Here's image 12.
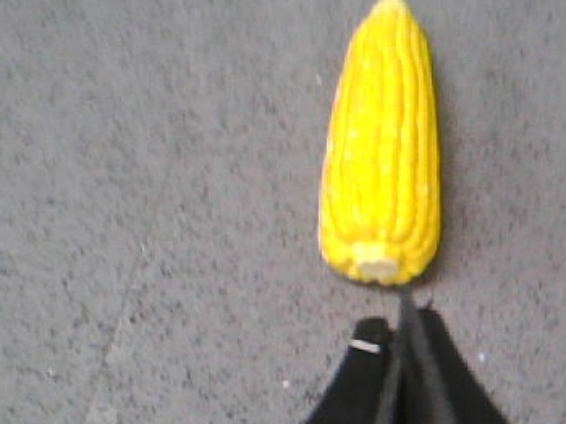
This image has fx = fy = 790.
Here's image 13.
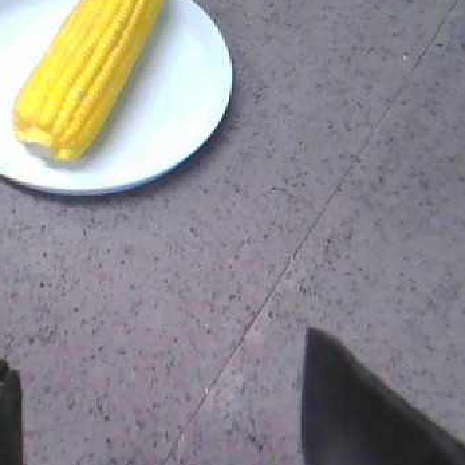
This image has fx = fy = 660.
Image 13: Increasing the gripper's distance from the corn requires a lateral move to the right.
